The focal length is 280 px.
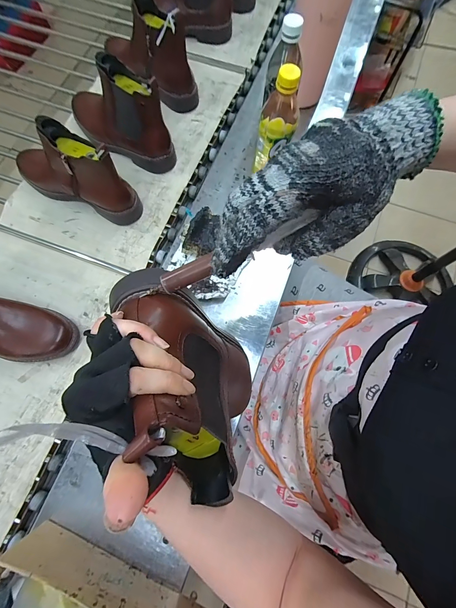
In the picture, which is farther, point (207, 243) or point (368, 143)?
point (207, 243)

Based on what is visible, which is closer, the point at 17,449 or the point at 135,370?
the point at 135,370

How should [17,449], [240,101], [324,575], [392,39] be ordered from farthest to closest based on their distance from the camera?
[392,39] → [240,101] → [17,449] → [324,575]

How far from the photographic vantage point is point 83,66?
0.719 m

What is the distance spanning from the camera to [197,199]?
0.573 m

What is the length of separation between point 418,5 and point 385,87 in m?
0.273

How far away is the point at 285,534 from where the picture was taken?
27.1 centimetres

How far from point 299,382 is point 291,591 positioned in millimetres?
210

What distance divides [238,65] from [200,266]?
30.39 inches

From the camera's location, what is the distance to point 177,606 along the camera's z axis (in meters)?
0.353

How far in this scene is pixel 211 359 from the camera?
278 millimetres

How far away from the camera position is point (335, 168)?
0.185 metres

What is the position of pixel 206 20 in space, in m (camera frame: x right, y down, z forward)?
(-0.053, -0.709, 0.706)

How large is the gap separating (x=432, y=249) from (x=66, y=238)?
1.604 m

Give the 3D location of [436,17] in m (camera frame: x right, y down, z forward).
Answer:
(1.246, -1.709, 1.688)

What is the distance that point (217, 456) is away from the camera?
0.788 ft

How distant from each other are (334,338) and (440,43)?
7.721 ft

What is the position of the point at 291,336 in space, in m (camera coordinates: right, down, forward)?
(0.119, 0.061, 0.530)

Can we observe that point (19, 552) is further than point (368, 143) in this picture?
Yes

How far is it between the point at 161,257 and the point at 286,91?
342 millimetres

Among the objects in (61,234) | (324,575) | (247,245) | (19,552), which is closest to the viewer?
(247,245)

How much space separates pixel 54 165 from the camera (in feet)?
1.643

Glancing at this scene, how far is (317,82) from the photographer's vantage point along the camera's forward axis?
0.594 m
